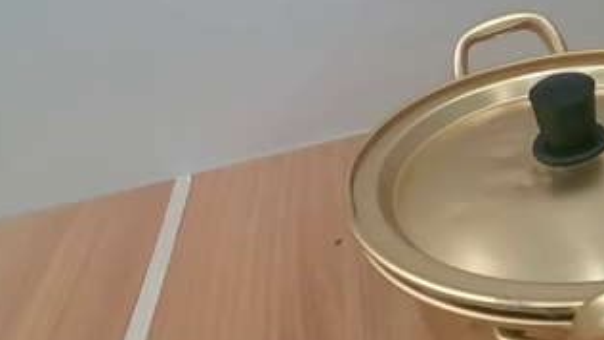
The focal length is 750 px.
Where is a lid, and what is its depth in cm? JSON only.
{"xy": [520, 188], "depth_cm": 25.9}
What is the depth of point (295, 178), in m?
0.46
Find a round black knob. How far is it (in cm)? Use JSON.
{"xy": [572, 136], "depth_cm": 25.8}
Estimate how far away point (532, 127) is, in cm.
29.5
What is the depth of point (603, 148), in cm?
25.9
